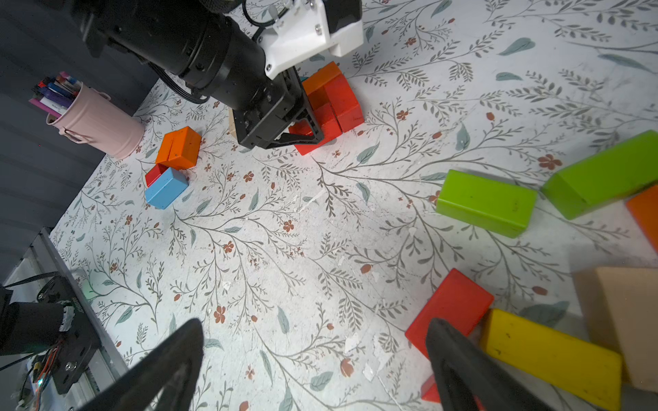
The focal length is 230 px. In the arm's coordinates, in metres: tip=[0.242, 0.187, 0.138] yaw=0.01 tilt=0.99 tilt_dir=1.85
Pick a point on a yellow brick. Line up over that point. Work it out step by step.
Yellow brick: pixel (548, 359)
Going straight down, the gripper lands at: (374, 331)
Offset right in the picture ≈ 0.106 m
Offset up in the picture ≈ -0.012 m
Picture right, in the arm's axes = (cos(yaw), sin(yaw)) = (cos(0.01), sin(0.01)) = (1.000, 0.010)
Picture up, in the arm's axes = (-sin(yaw), cos(yaw)) = (-0.010, 1.000)
Move = offset right * picture right + offset up * picture up = 0.106 * (1.000, 0.010) + (-0.012) * (-0.010, 1.000) = (0.106, -0.011) m
Goal = tip + move = (0.242, 0.187) + (0.106, -0.011) = (0.348, 0.176) m
Length of the move = sqrt(0.106^2 + (-0.011)^2) = 0.107 m
Already lined up (within 0.02 m)? 0.107 >= 0.02, so no
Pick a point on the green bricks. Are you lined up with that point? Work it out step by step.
Green bricks: pixel (486, 203)
Going straight down, the gripper lands at: (374, 331)
Offset right in the picture ≈ 0.101 m
Offset up in the picture ≈ 0.084 m
Picture right, in the arm's axes = (cos(yaw), sin(yaw)) = (cos(0.01), sin(0.01)) = (1.000, 0.010)
Picture up, in the arm's axes = (-sin(yaw), cos(yaw)) = (-0.010, 1.000)
Move = offset right * picture right + offset up * picture up = 0.101 * (1.000, 0.010) + 0.084 * (-0.010, 1.000) = (0.100, 0.085) m
Goal = tip + move = (0.242, 0.187) + (0.100, 0.085) = (0.342, 0.272) m
Length of the move = sqrt(0.100^2 + 0.085^2) = 0.131 m
Lined up (within 0.02 m)? 0.131 >= 0.02, so no
